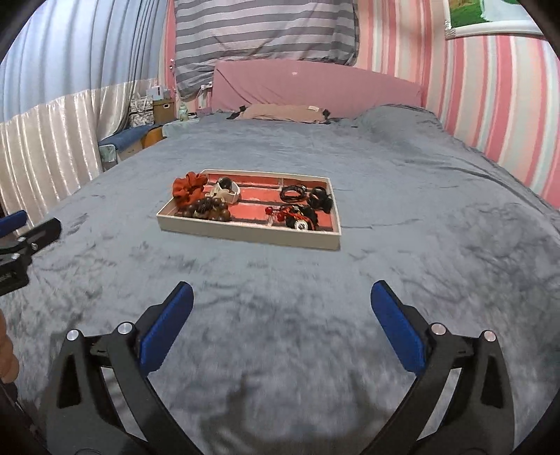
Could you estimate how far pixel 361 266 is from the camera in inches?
12.75

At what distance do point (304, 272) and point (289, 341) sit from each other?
4.40 inches

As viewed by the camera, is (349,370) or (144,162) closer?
(349,370)

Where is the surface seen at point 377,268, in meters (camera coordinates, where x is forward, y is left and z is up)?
(0.318, -0.156, -0.074)

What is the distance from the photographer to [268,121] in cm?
140.5

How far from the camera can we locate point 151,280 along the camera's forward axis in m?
0.27

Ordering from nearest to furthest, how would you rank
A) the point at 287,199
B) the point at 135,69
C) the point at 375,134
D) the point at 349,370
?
the point at 349,370 < the point at 287,199 < the point at 375,134 < the point at 135,69

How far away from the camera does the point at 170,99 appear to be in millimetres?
1835

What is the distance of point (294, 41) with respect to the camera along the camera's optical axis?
4.741 ft

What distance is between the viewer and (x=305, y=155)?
782mm

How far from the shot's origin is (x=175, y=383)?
161mm

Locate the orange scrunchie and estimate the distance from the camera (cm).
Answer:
(189, 187), 43.7 cm

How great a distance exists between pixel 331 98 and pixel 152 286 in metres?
1.94

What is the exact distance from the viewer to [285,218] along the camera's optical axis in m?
0.41

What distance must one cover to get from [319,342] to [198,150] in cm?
82.9

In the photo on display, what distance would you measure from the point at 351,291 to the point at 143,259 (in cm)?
33.2

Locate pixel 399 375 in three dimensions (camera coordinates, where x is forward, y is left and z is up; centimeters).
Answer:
(17.5, -13.9, -17.8)

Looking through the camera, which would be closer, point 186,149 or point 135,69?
point 186,149
